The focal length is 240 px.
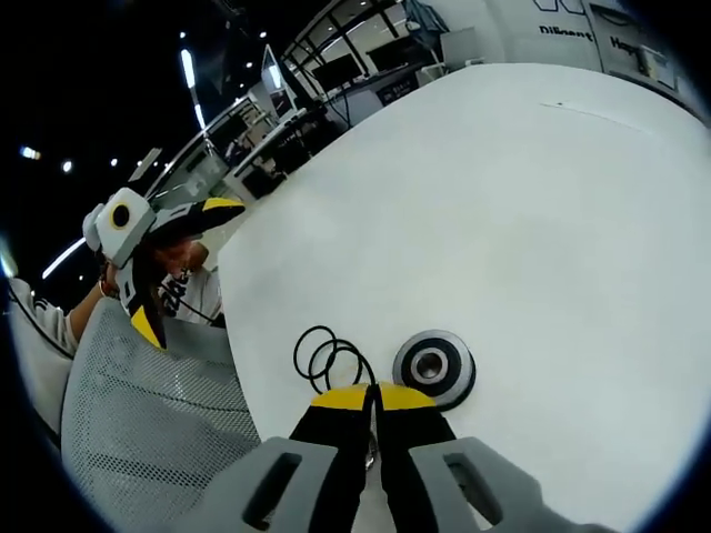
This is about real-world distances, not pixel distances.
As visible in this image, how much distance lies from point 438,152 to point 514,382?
10.43 inches

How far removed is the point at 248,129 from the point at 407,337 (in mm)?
3796

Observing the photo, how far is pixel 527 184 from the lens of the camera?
161mm

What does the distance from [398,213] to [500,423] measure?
0.192 metres

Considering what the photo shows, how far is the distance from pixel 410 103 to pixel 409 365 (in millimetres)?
608

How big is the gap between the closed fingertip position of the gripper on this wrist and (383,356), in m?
0.021

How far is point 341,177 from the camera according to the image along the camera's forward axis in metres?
0.346

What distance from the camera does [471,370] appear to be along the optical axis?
0.321 feet

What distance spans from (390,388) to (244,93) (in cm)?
587.5

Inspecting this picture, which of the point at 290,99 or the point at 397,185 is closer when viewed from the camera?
the point at 397,185

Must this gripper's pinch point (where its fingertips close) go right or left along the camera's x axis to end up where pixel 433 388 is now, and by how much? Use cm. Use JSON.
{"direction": "right", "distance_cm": 2.8}

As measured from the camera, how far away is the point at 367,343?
15.4 centimetres

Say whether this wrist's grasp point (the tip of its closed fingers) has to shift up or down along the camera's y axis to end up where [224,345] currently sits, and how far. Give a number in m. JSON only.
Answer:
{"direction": "down", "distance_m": 0.030}

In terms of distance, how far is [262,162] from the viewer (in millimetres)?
3117

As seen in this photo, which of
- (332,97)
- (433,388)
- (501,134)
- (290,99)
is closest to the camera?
(433,388)

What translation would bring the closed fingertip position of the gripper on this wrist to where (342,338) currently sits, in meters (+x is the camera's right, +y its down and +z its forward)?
(-0.021, -0.015, 0.042)

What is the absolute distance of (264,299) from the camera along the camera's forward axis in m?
0.251

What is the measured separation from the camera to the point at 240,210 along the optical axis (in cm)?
20.4

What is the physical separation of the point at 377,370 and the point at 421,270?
0.077 metres

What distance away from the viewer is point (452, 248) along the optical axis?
16.5 centimetres

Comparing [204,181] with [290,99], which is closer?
[290,99]

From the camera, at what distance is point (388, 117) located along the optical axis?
46.9 cm

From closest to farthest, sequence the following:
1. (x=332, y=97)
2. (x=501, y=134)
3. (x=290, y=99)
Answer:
(x=501, y=134) → (x=290, y=99) → (x=332, y=97)

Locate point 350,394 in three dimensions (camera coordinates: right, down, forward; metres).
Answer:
(-0.006, 0.051, 0.090)

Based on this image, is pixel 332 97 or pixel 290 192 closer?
pixel 290 192

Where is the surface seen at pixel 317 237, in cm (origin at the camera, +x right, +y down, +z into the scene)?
(-5.6, -4.3, 27.0)

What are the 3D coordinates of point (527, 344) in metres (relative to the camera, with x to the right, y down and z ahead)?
(0.087, 0.038, 0.101)
